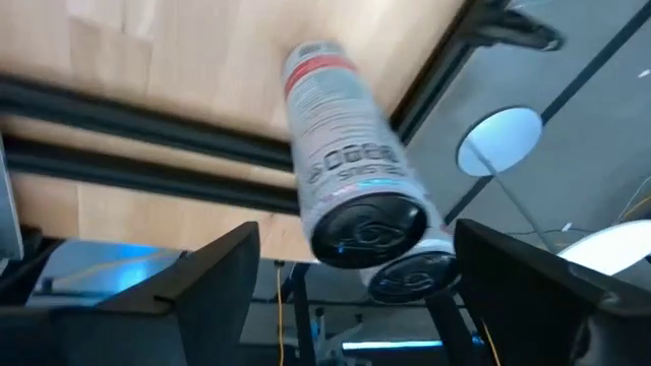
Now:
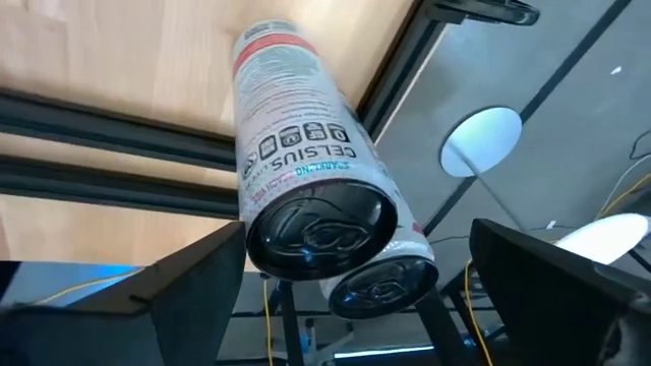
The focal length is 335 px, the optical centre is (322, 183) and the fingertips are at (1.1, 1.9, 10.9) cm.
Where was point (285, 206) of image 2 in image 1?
[345, 209]
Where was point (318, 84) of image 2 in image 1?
[369, 108]
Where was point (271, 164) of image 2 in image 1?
[337, 175]
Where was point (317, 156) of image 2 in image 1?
[375, 172]
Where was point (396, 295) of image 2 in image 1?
[424, 284]
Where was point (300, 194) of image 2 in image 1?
[359, 201]
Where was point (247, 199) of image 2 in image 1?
[316, 200]
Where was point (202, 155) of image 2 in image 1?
[253, 154]
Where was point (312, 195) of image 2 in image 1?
[367, 202]
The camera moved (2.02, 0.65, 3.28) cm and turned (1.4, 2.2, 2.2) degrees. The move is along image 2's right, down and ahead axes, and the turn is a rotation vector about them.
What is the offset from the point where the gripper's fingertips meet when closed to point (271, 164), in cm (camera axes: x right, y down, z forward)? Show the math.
Match in image 1: (337, 175)
Lens distortion: small
Without the rotation = (337, 175) rotated by (-1.4, -2.2, -2.2) degrees = (324, 183)
Shift in x = 324 - 271 = 53 px
Pixels from centre = 324 - 322 = 2 px
Depth = (focal length * move right - pixels from centre * move ahead) / shift = (335 * 2.02 - 2 * 3.28) / 53 = (676.7 - 6.56) / 53 = 670.14 / 53 = 12.6 cm
Right of the camera = (x - centre x) * depth / focal length = (271 - 322) * 12.6 / 335 = -1.9 cm
Down from the camera = (y - centre y) * depth / focal length = (164 - 183) * 12.6 / 335 = -0.7 cm
Offset = (right, down, depth) - fingertips = (-1.9, -0.7, 12.6) - (1.1, 1.9, 10.9) = (-3.0, -2.6, 1.7) cm
Would the fingertips close on that exact spot? no
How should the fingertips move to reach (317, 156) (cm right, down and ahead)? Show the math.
Match in image 1: (375, 172)
Lens distortion: small
Without the rotation = (375, 172) rotated by (-1.4, -2.2, -2.2) degrees = (362, 178)
Shift in x = 362 - 317 = 45 px
Pixels from centre = 362 - 322 = 40 px
Depth = (focal length * move right - pixels from centre * move ahead) / shift = (335 * 2.02 - 40 * 3.28) / 45 = (676.7 - 131.2) / 45 = 545.5 / 45 = 12.1 cm
Right of the camera = (x - centre x) * depth / focal length = (317 - 322) * 12.1 / 335 = -0.2 cm
Down from the camera = (y - centre y) * depth / focal length = (156 - 183) * 12.1 / 335 = -1.0 cm
Offset = (right, down, depth) - fingertips = (-0.2, -1.0, 12.1) - (1.1, 1.9, 10.9) = (-1.3, -2.9, 1.2) cm
Would the fingertips close on that exact spot? no
